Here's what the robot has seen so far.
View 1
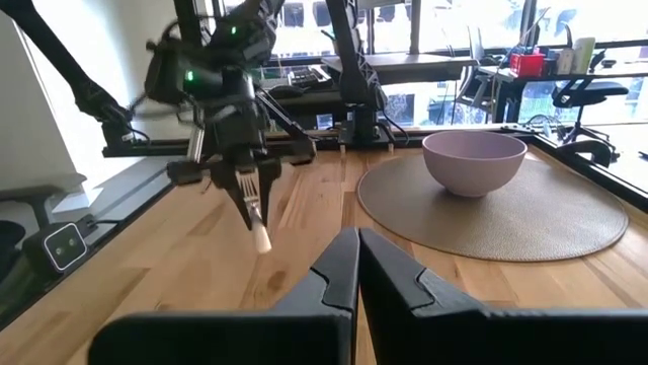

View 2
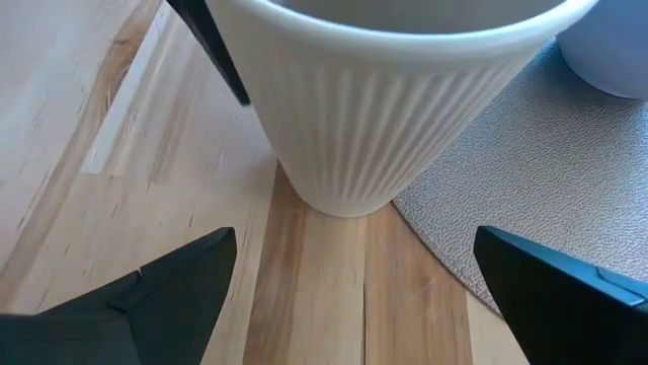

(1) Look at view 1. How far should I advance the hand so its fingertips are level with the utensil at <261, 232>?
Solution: 0.246 m
